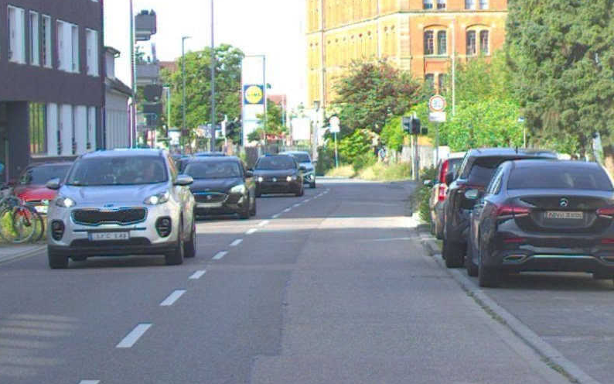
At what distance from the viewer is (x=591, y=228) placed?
29.1m

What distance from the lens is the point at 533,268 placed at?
29227mm

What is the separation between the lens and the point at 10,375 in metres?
18.5

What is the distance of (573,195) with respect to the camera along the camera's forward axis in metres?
29.3

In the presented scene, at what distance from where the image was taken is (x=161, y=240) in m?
36.7

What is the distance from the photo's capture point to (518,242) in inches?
1148

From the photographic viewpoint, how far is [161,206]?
1442 inches
